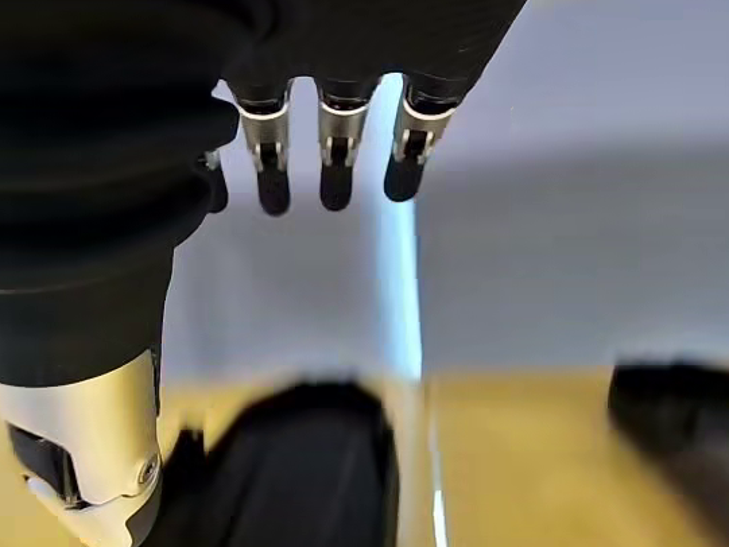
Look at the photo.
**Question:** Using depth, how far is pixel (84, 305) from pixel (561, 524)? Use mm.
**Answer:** Best guess: 220 mm.

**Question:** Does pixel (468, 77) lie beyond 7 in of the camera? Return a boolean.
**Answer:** false

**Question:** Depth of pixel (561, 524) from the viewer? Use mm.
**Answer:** The camera is 201 mm from pixel (561, 524).

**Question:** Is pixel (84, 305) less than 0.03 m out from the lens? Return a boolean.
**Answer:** false

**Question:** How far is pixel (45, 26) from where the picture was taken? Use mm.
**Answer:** Maybe 37 mm.

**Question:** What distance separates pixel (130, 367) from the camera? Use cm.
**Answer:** Around 6.9 cm.

